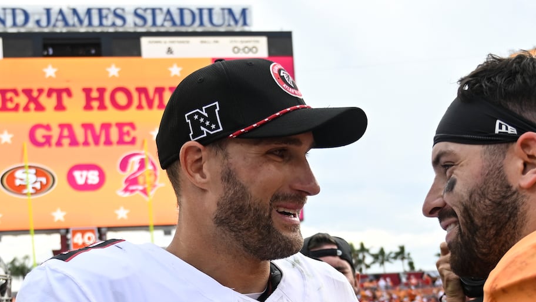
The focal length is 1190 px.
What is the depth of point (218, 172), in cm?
178.6
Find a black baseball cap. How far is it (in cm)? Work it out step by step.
Location: (247, 109)
Edge pixels: (164, 107), (366, 114)
Span in the image = sqrt((366 - 164)^2 + (114 - 107)^2) = 202 px
Physical span: about 30.0 cm
Distance = focal length * physical span / span in the image = 1190 * 30.0 / 202 = 176.7 cm
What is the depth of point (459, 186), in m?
1.631
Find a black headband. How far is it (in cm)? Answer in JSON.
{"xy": [504, 130], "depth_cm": 160.4}
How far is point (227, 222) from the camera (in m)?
1.783
